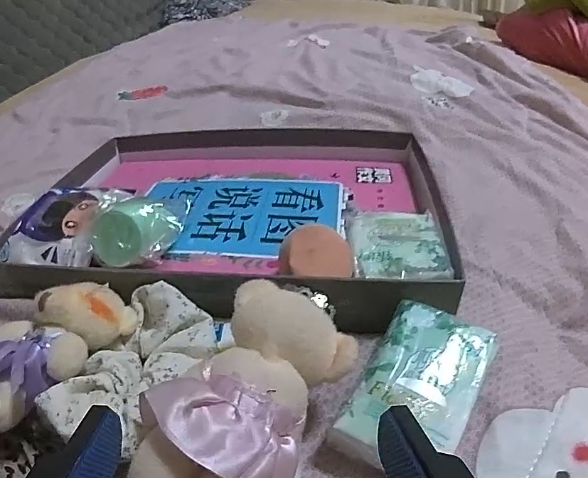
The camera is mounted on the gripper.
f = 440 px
what is distance of the spot at (x=540, y=23) to the camera
Use a full sentence.
=> The spot at (x=540, y=23) appears at a camera distance of 81.6 cm.
Relative to the camera, is the spot at (x=524, y=459) nearer than the spot at (x=340, y=308)?
=> yes
Tell me the distance from the camera to the spot at (x=441, y=4). Use a full sentence.
=> Along the camera's viewing axis, the spot at (x=441, y=4) is 235.3 cm out.
depth from camera for the spot at (x=60, y=392)
Use a full sentence.
=> From where the picture was taken, the spot at (x=60, y=392) is about 15.0 cm away.
Okay, the spot at (x=396, y=291) versus the spot at (x=373, y=158): which one's closer to the camera? Use a full sentence.
=> Comparing the spot at (x=396, y=291) with the spot at (x=373, y=158), the nearer to the camera is the spot at (x=396, y=291).
what is distance between the spot at (x=540, y=23) and the spot at (x=373, y=158)
Use a full sentence.
=> The actual distance between the spot at (x=540, y=23) and the spot at (x=373, y=158) is close to 78.6 cm.
